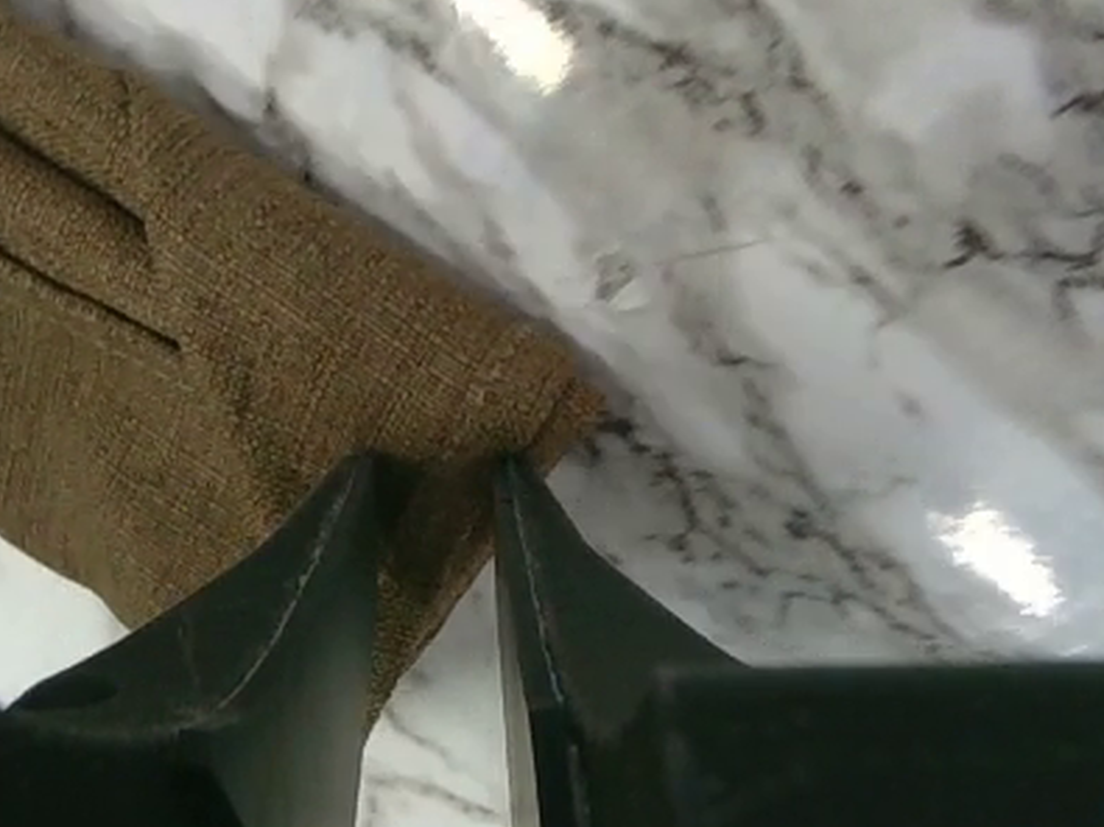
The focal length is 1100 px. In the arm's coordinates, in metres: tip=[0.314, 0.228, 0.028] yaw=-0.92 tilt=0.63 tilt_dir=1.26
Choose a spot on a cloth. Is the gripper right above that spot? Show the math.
Cloth: at (15, 261)
Spot straight below the gripper: (447, 469)
Error right in the picture ≈ -0.074 m
Error up in the picture ≈ 0.022 m
Picture right, in the arm's axes = (cos(yaw), sin(yaw)) = (cos(-0.92), sin(-0.92)) = (0.606, -0.796)
Picture up, in the arm's axes = (-sin(yaw), cos(yaw)) = (0.796, 0.606)
Move = error right * picture right + error up * picture up = -0.074 * (0.606, -0.796) + 0.022 * (0.796, 0.606) = (-0.027, 0.072) m
New position = tip + move = (0.314, 0.228) + (-0.027, 0.072) = (0.287, 0.300) m
Length of the move = sqrt((-0.027)^2 + 0.072^2) = 0.077 m
Lined up (within 0.02 m)? 0.077 >= 0.02, so no
